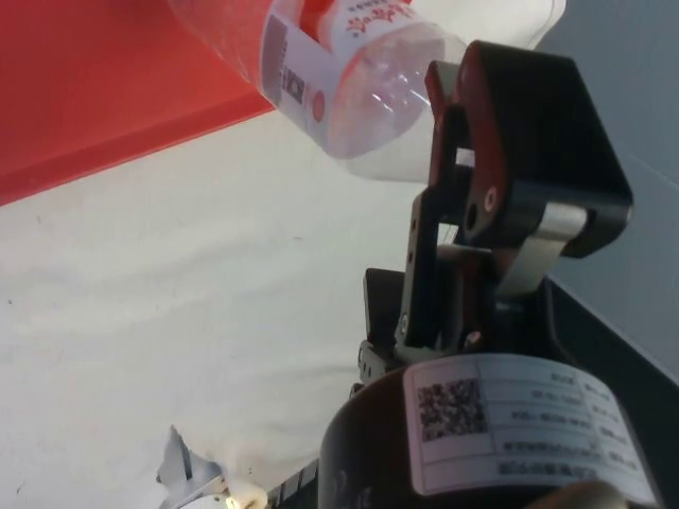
The bottle at (361,80) vs point (262,108), which is nearer the lens? The closer one is the bottle at (361,80).
Does point (318,205) fall at a range of less than 0.43m from the camera? Write 1 for yes and 0 for no. 0
What is the distance between the bottle at (361,80) and point (245,88), measured point to point? I'd say 0.211m.
